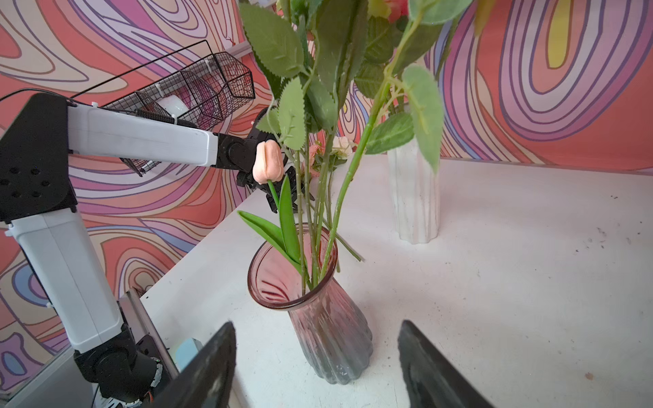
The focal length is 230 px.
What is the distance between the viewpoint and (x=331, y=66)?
16.7 centimetres

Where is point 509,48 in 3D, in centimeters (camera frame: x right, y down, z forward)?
(38.5, -28.4, 44.6)

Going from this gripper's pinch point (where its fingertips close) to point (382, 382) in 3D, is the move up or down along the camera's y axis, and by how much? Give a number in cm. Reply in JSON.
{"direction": "down", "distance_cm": 18.0}

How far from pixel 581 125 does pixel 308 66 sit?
600 mm

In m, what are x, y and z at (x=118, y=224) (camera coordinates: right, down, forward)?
(-0.512, 0.051, 0.603)

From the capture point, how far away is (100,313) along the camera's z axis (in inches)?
12.54

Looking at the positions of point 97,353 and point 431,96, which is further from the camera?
point 97,353

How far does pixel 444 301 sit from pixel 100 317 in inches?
19.94

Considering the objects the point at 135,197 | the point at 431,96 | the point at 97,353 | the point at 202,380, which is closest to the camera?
the point at 202,380

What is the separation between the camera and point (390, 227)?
49.9cm

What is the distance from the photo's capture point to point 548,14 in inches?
15.55

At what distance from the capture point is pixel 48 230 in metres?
0.260

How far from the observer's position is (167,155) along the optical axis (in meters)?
0.339

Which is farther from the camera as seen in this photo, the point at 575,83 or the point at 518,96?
the point at 518,96

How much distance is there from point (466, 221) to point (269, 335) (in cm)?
42.8

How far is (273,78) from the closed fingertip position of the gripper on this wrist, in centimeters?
15.4

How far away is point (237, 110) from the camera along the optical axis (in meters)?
0.779

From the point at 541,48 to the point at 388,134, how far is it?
0.514 meters

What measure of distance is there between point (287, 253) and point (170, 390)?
0.649 feet

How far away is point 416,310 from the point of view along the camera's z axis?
1.199 ft

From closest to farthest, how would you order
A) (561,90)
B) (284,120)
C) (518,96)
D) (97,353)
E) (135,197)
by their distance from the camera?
(284,120), (97,353), (561,90), (518,96), (135,197)

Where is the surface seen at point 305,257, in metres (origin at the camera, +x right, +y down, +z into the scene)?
(-0.009, 0.059, 0.266)

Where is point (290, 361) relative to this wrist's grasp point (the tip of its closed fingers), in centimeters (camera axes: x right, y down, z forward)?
(-3.5, 19.0, 27.6)

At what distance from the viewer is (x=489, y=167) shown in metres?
0.533

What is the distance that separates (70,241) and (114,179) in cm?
38.3

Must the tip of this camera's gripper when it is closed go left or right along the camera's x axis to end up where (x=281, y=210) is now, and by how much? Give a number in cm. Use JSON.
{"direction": "left", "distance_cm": 3.4}

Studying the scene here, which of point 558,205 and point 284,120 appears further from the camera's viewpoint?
point 558,205
